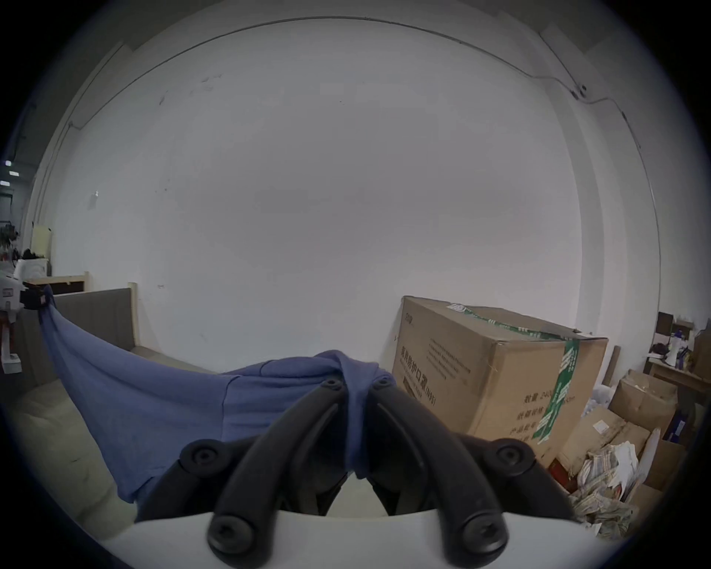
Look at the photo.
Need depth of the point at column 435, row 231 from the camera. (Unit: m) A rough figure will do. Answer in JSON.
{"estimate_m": 0.88}

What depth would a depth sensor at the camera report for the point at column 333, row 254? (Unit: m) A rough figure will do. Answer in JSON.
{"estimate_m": 0.87}

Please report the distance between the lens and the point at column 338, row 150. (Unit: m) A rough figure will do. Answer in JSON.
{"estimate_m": 0.84}

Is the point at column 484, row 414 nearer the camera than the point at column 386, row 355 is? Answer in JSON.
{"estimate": true}

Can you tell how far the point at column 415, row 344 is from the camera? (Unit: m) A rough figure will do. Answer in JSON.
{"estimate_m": 0.66}

